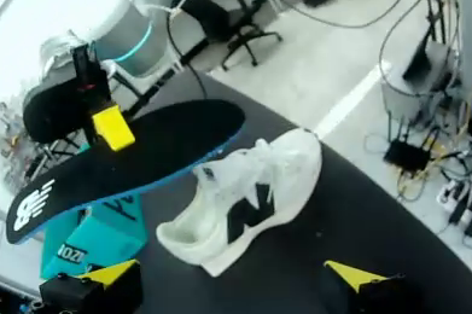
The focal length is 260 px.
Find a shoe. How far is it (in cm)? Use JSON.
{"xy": [254, 191], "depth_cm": 36.2}
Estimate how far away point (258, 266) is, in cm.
37.2
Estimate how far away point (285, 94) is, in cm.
178.0
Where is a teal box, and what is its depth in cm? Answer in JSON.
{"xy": [109, 237], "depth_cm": 48.7}
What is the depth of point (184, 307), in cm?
40.0
